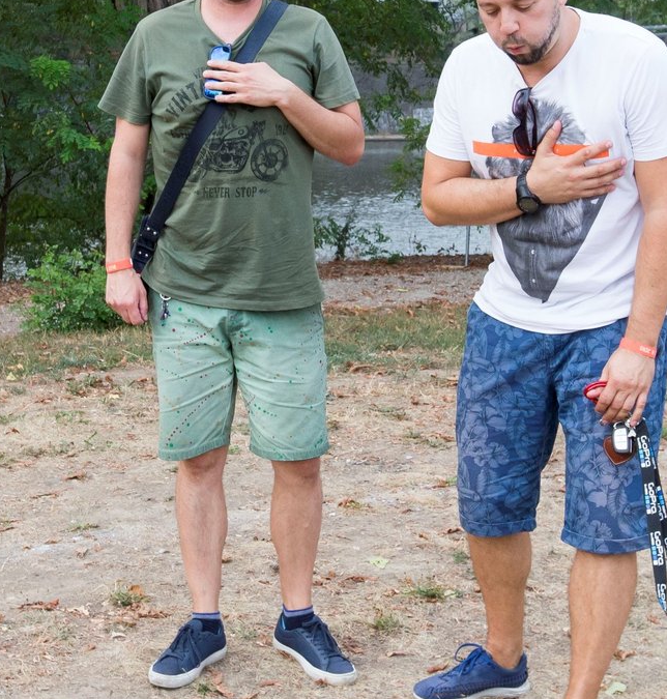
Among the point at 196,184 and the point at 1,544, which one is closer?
the point at 196,184

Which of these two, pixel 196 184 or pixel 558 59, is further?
pixel 196 184

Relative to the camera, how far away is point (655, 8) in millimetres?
23253

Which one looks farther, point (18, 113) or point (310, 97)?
point (18, 113)

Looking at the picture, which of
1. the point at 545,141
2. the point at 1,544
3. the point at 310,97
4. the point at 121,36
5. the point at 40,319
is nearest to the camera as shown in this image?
the point at 545,141

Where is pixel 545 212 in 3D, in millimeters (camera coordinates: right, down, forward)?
(470, -303, 2938)

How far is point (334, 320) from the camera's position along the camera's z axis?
10323 mm

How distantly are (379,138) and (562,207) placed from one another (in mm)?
16387

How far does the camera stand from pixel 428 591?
4.30 meters

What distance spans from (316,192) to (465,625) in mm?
15022

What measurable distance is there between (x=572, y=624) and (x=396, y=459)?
2.93 meters

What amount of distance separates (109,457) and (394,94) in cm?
1078

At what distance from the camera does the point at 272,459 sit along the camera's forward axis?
357cm

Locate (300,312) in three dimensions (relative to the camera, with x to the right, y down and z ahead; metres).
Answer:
(-0.09, -0.10, 3.57)

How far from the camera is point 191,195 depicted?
11.3 ft

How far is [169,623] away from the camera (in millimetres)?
4107

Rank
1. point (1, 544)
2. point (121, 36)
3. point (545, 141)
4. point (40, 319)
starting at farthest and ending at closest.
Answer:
point (121, 36) > point (40, 319) > point (1, 544) > point (545, 141)

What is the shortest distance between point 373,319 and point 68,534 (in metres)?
5.50

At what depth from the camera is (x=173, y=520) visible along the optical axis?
16.6 feet

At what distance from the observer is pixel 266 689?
3.63 m

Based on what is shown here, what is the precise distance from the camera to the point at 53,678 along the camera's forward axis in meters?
3.70

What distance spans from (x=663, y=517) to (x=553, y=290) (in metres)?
0.56

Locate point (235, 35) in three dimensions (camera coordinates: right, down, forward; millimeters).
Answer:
(-251, -805, 3416)
